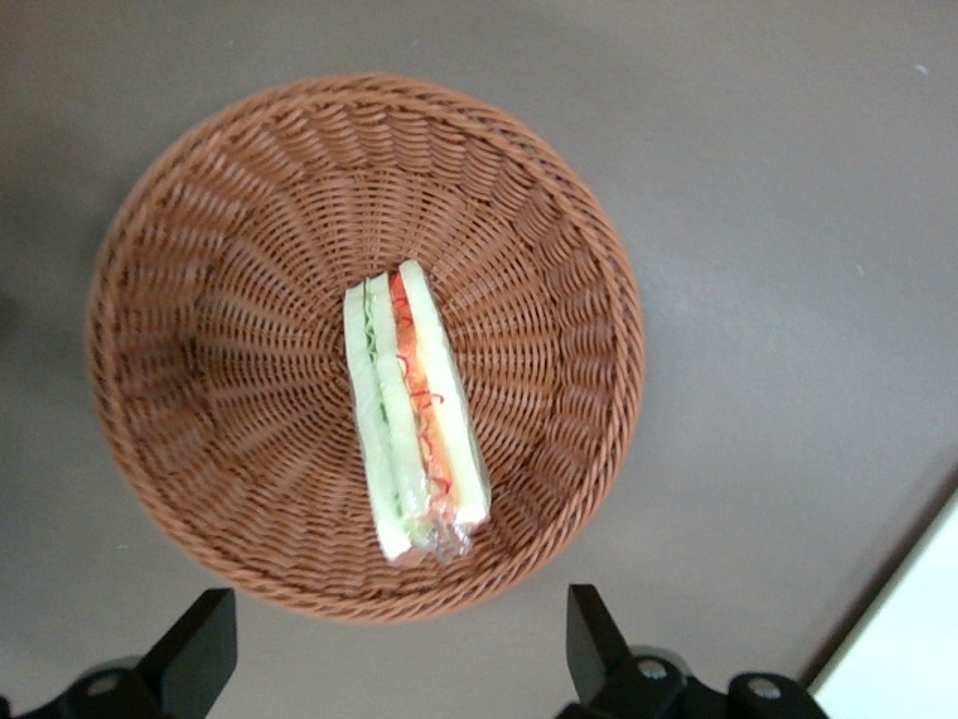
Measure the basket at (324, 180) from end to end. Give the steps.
Real size ≈ 28.8 cm
Edges: (87, 348), (641, 348)
Size in pixels = 641 - 87 = 554 px
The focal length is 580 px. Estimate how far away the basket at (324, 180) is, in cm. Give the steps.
Distance from the camera = focal length · real size / size in pixels = 580 · 28.8 / 554 = 30.2 cm
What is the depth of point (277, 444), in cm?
35.2
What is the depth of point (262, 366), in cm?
34.2
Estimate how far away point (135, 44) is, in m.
0.324
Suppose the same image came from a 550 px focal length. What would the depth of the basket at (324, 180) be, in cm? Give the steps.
Distance from the camera = focal length · real size / size in pixels = 550 · 28.8 / 554 = 28.6 cm
